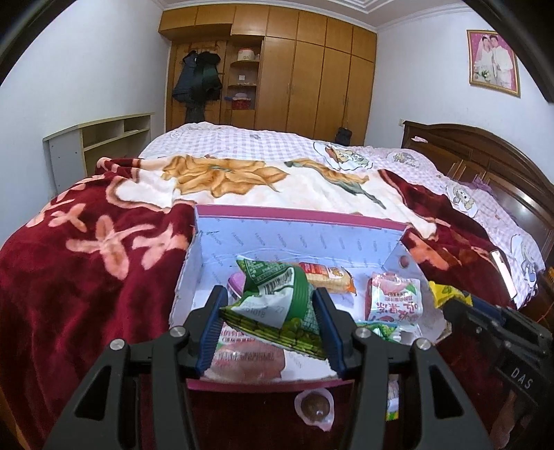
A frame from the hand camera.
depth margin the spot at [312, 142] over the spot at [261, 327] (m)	0.812
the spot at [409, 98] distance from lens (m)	1.595
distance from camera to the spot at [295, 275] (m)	0.111
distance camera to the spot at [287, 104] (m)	2.370
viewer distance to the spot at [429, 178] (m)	0.880
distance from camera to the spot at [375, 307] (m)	0.201
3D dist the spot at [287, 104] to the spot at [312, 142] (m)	1.937
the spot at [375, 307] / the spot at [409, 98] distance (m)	2.595
